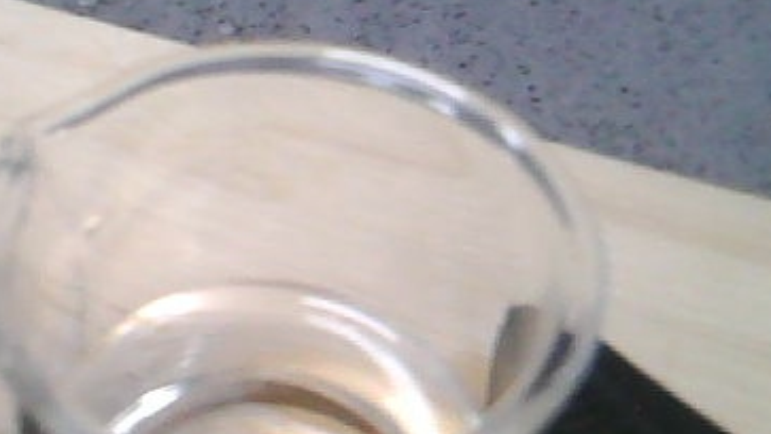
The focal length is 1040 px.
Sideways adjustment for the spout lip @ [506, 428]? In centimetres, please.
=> right: 2.8 cm
